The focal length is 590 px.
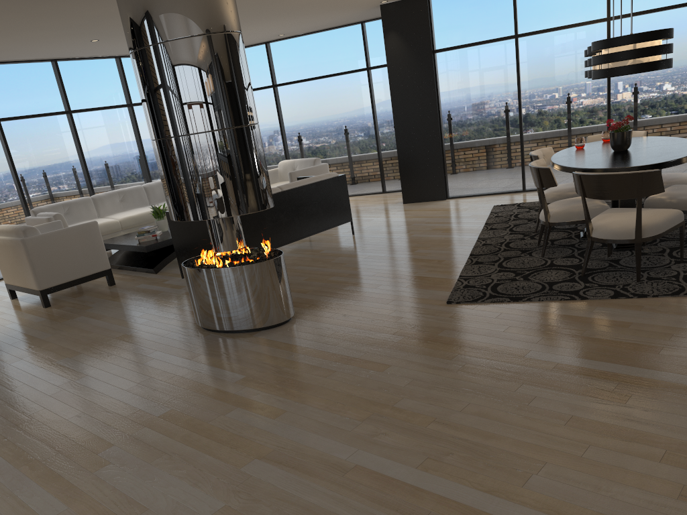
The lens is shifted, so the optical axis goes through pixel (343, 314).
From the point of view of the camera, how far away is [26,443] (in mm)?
3337

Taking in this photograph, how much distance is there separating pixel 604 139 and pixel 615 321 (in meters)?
3.15

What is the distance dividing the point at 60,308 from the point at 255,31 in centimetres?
510

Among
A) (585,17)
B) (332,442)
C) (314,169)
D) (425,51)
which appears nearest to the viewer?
(332,442)

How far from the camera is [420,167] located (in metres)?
8.68

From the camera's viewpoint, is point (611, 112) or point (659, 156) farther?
point (611, 112)

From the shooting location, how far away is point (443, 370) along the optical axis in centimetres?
341

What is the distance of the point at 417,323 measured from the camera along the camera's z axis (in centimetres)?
418

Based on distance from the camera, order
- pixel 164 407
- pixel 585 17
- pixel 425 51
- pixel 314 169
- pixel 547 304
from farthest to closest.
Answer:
pixel 314 169
pixel 425 51
pixel 585 17
pixel 547 304
pixel 164 407

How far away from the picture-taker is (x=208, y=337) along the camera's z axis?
456 cm

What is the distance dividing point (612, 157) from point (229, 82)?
3.19 meters

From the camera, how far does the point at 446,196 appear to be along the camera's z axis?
28.7 ft

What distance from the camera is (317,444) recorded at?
113 inches

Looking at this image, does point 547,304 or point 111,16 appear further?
point 111,16

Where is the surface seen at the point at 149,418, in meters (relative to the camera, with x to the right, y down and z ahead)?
(-1.11, 0.60, 3.40)

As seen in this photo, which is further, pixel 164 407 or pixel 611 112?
pixel 611 112

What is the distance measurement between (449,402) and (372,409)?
402mm

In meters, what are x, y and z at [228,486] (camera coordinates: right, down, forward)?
(-0.51, 0.77, 2.64)

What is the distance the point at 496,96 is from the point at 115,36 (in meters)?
4.98

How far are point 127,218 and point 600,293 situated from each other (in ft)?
21.5

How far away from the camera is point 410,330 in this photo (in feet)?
13.4

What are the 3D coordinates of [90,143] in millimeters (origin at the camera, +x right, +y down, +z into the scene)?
(-3766, -2542, 8830)

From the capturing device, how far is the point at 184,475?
278 cm
